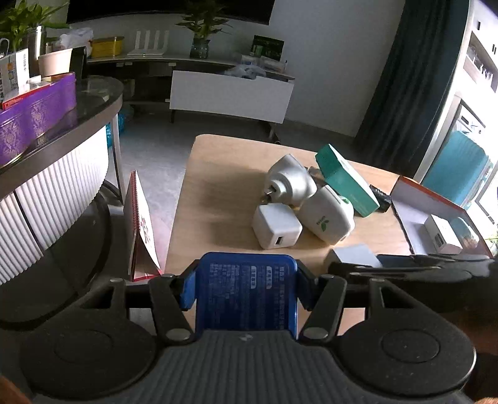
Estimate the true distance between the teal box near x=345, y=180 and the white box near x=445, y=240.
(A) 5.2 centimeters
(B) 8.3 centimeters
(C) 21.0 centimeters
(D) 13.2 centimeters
C

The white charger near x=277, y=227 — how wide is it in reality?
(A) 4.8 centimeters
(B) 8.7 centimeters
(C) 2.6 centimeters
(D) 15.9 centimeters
A

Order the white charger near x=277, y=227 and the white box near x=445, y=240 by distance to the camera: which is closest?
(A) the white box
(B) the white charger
B

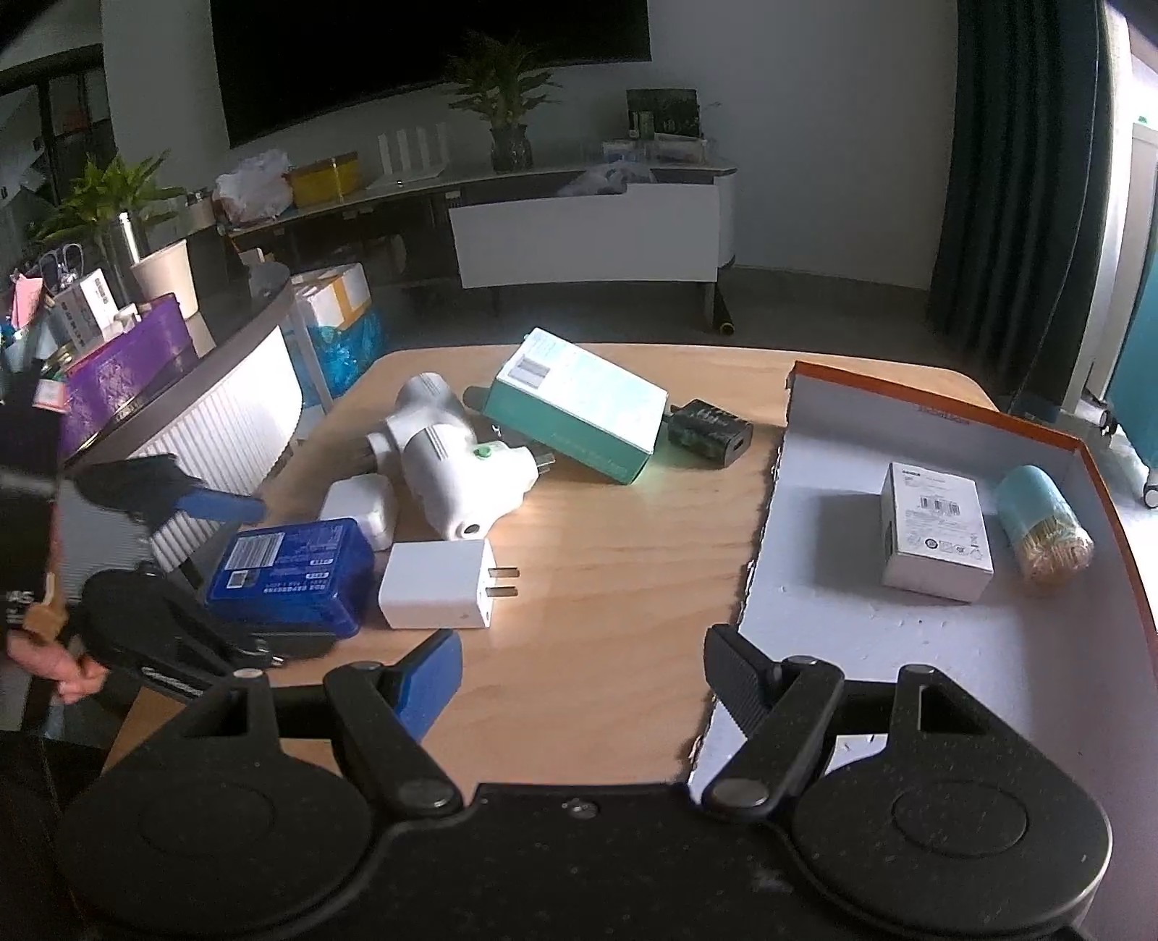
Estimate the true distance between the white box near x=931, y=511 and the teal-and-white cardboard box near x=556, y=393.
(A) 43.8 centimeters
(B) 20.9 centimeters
B

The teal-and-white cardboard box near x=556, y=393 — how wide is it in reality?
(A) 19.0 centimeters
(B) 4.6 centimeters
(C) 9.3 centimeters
C

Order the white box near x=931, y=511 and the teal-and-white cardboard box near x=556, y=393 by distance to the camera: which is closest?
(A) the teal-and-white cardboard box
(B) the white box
B

